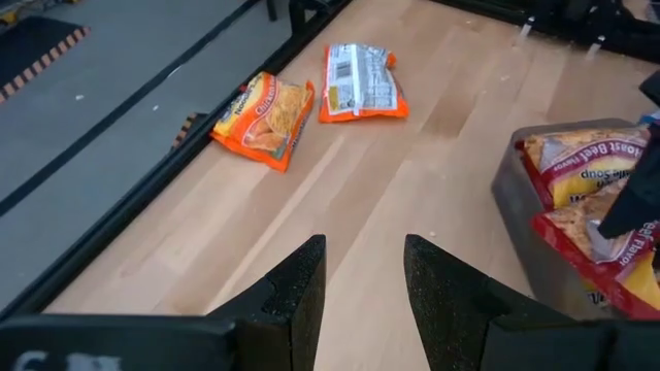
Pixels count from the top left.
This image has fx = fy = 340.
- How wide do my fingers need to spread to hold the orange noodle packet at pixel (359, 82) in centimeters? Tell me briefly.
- I'd say 10.2 centimetres.
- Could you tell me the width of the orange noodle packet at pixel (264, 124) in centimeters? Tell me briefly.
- Somewhere near 9.5 centimetres.
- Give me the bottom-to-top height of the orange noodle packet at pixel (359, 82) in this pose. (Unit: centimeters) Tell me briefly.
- It stands 3.5 centimetres high.
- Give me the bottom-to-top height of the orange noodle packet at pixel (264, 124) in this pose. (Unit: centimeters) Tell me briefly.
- It's 4.7 centimetres tall.
